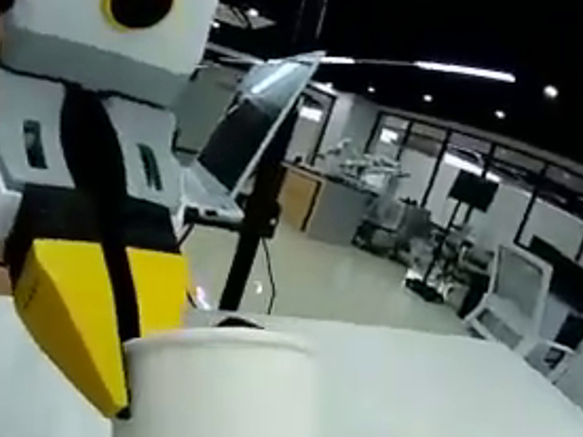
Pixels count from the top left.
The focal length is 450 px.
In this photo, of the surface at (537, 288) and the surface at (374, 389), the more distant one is the surface at (537, 288).
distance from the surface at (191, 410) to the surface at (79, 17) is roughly 5.5 inches
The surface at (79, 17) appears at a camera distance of 5.5 inches.
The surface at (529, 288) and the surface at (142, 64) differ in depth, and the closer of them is the surface at (142, 64).
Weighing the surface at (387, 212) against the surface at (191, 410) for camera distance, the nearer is the surface at (191, 410).
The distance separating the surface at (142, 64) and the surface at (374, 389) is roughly 21.5 inches.
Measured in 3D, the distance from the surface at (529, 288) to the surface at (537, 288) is 2.6 inches.
